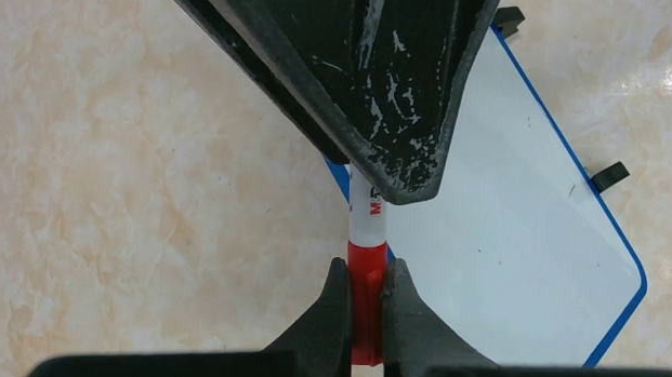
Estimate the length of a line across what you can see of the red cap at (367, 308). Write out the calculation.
Real span ≈ 3.3 cm
Endpoints: (367, 247), (367, 365)
Span in the image = 365 - 247 = 118 px
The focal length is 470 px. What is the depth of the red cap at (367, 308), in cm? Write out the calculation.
Distance from the camera = focal length * real span / span in the image = 470 * 3.3 / 118 = 13.1 cm
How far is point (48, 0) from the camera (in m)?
0.467
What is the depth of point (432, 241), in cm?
22.7
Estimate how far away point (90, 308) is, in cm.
44.8
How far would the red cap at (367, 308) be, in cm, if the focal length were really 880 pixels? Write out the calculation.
Distance from the camera = focal length * real span / span in the image = 880 * 3.3 / 118 = 24.6 cm
